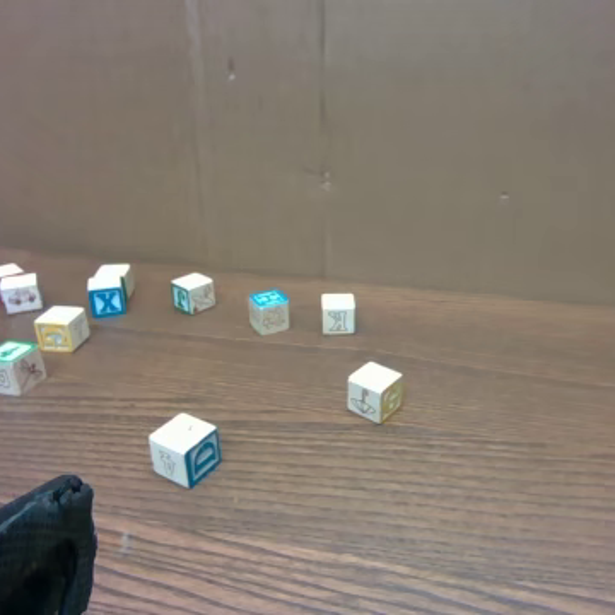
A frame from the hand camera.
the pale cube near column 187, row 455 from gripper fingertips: 10.7 inches
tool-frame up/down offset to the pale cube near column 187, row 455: down by 5.9 inches
